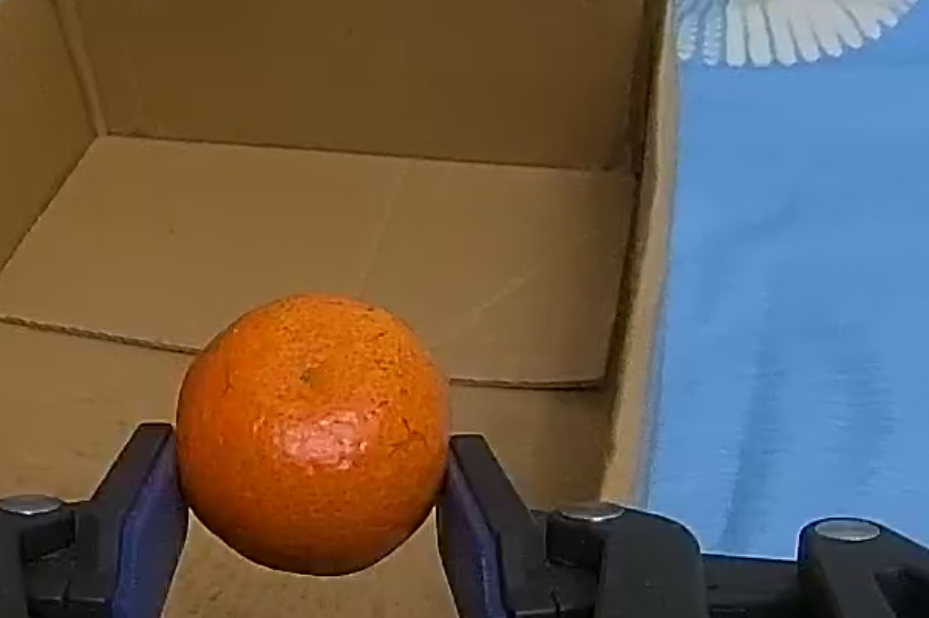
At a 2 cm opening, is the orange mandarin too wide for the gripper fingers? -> Yep
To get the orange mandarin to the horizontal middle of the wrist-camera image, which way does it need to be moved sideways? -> Right
